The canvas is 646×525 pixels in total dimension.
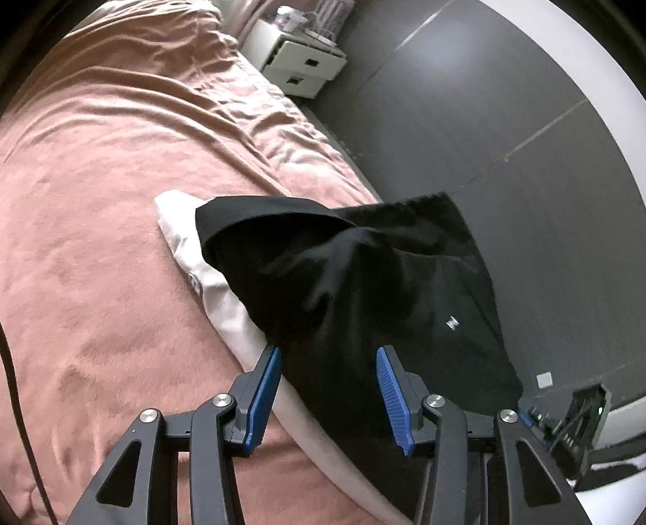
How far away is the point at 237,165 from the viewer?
10.42 inches

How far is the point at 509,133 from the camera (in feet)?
2.319

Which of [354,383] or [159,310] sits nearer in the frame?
[354,383]

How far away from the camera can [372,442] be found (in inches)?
5.31

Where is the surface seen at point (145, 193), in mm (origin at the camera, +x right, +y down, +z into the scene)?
(-168, -69, 194)

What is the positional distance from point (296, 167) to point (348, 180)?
0.295ft

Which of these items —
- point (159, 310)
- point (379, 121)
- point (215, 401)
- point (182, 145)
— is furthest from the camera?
point (379, 121)

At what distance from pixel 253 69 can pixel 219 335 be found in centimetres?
51.9

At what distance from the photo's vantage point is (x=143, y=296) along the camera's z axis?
0.520 feet

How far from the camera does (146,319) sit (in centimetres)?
15.2

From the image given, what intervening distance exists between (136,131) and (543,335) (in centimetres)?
149.4

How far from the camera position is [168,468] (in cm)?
4.8

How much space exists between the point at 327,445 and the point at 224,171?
0.278 metres

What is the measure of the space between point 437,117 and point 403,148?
8.77 inches

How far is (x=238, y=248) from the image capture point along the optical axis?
0.432ft

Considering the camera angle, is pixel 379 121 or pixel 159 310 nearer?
pixel 159 310

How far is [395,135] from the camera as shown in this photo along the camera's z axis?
103.9 centimetres

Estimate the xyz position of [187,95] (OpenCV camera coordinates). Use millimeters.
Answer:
(-188, -237, 263)

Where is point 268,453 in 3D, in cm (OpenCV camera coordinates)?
(-4.2, 14.2, 15.0)

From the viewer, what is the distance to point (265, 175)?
27.5cm

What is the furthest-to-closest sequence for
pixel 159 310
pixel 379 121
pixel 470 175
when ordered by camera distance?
pixel 379 121, pixel 470 175, pixel 159 310

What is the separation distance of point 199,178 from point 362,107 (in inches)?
44.24

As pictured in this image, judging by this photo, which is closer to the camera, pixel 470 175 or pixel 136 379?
pixel 136 379
